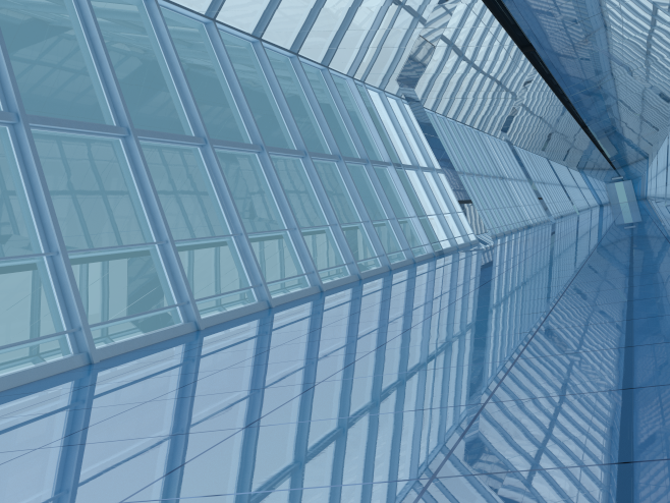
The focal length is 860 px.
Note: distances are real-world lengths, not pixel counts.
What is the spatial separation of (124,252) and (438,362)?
1338 inches

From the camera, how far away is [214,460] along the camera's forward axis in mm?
3511

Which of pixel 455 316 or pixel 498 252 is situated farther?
pixel 498 252

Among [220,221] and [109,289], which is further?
[109,289]

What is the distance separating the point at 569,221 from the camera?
1515 inches

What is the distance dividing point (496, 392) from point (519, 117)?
2956 centimetres

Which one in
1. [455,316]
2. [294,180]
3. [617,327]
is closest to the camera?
[617,327]

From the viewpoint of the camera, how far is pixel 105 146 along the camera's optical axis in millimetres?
38836

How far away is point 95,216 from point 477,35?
89.5 ft

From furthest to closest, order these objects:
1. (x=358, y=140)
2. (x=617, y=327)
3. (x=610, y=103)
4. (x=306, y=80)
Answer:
(x=610, y=103) > (x=358, y=140) > (x=306, y=80) > (x=617, y=327)

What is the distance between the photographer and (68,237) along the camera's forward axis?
39.8 m

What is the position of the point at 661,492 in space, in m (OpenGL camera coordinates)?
(0.76, -0.52, -2.36)

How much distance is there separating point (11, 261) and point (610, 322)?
131 feet

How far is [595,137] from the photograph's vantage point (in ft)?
151

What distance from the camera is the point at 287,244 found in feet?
106

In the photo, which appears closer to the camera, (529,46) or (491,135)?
(529,46)

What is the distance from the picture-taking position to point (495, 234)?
101 feet

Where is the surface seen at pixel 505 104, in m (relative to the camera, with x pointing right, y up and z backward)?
(5.39, 4.40, -27.46)

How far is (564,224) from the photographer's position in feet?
111

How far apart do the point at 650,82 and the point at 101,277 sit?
23323mm

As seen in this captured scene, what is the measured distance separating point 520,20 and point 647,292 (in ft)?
26.7

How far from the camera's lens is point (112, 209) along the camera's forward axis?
3816 centimetres

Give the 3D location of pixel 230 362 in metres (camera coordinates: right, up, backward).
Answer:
(-0.71, -0.70, -6.48)
